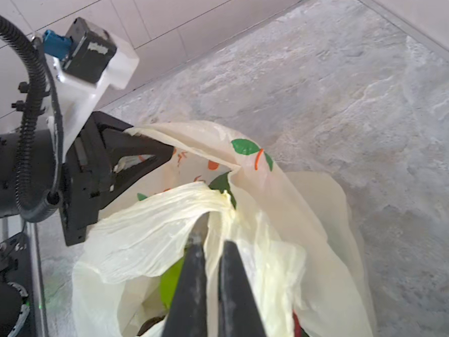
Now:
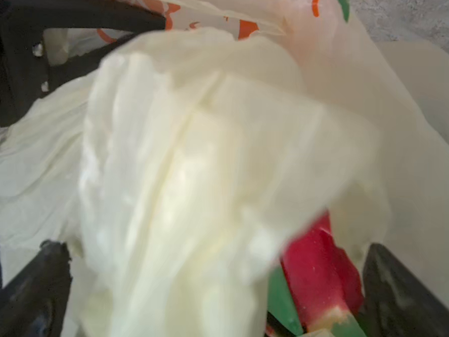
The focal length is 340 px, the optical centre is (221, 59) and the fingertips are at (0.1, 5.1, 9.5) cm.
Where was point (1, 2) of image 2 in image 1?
[108, 146]
